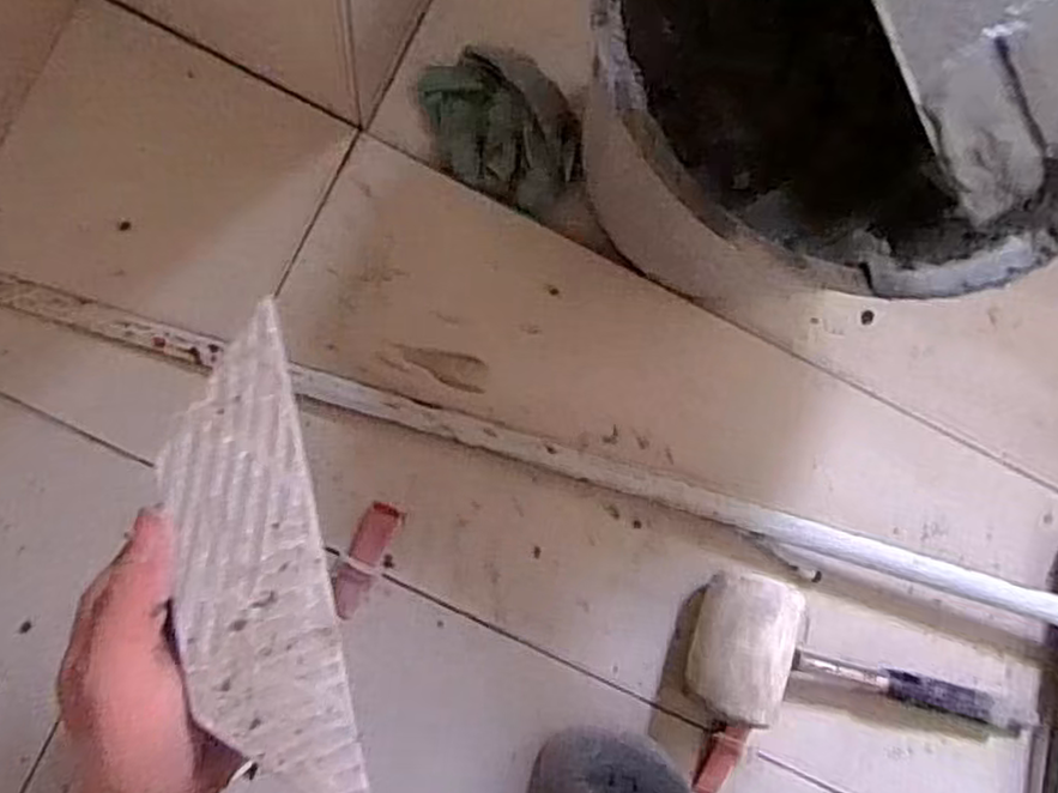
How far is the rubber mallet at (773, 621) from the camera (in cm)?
62.2
